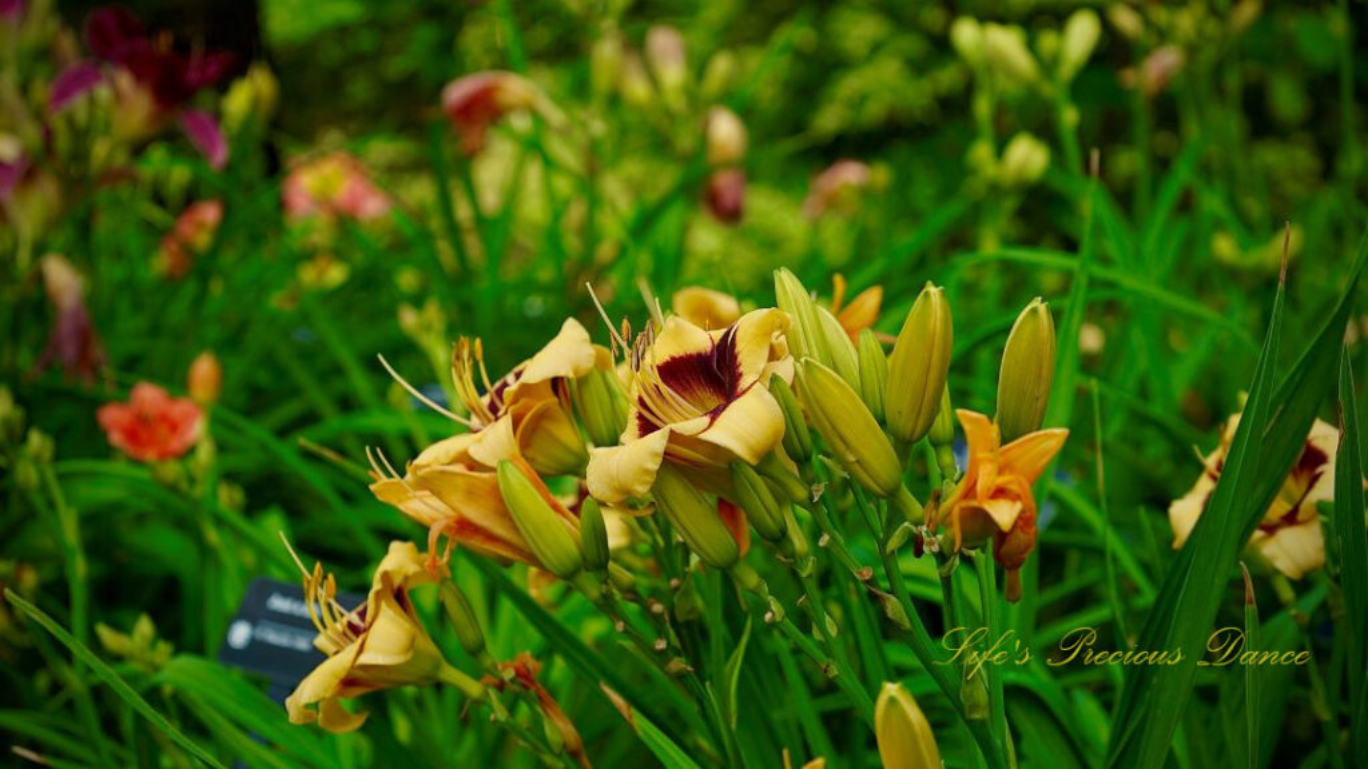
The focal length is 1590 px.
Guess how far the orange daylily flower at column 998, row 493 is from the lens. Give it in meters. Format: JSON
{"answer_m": 0.701}
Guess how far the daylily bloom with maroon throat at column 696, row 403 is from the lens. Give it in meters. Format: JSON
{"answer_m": 0.745}
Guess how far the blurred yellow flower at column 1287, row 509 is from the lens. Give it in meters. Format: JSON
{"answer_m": 0.861}
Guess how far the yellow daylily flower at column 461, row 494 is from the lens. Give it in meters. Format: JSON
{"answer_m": 0.756}
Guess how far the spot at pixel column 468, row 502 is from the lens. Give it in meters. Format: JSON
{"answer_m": 0.758}
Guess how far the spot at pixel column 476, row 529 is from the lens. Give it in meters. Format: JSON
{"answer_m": 0.773}
